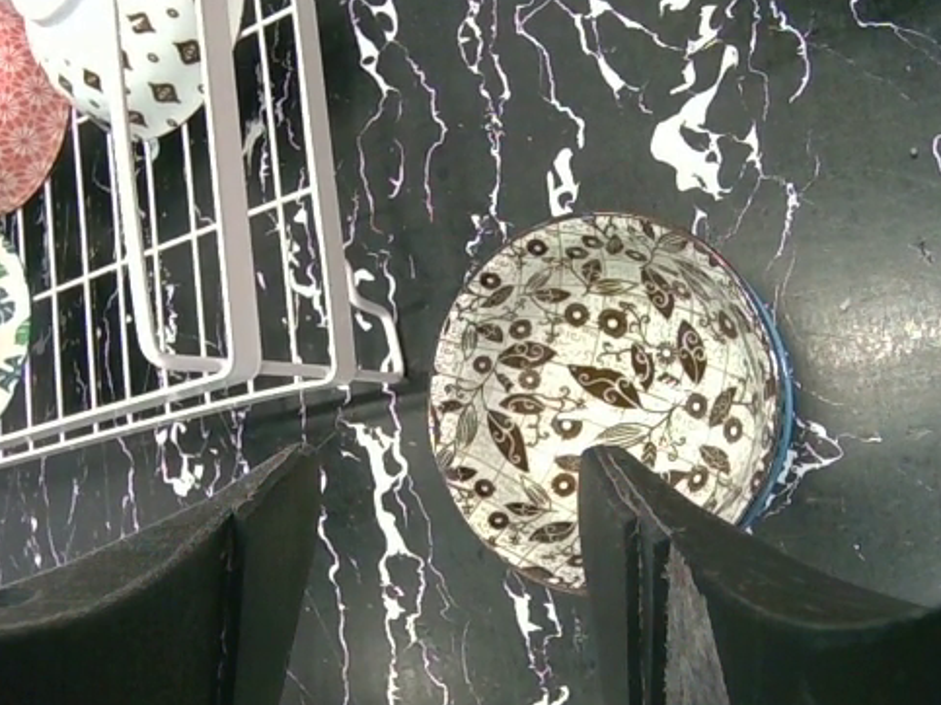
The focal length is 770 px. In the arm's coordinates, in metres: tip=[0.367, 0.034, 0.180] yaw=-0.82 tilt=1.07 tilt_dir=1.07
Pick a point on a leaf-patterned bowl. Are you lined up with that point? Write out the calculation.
Leaf-patterned bowl: pixel (606, 396)
Spot straight below the gripper: (670, 453)
Gap right in the picture ~ -0.016 m
Gap up in the picture ~ 0.021 m
Picture right, in the arm's axes = (cos(yaw), sin(yaw)) = (cos(-0.82), sin(-0.82)) = (0.682, -0.731)
Picture up, in the arm's axes = (-sin(yaw), cos(yaw)) = (0.731, 0.682)
Move = gap right * picture right + gap up * picture up = -0.016 * (0.682, -0.731) + 0.021 * (0.731, 0.682) = (0.004, 0.026) m
Target = tip + move = (0.367, 0.034) + (0.004, 0.026) = (0.371, 0.060) m
Length of the move = sqrt(0.004**2 + 0.026**2) = 0.026 m
Lined up (within 0.02 m)? 0.026 >= 0.02, so no
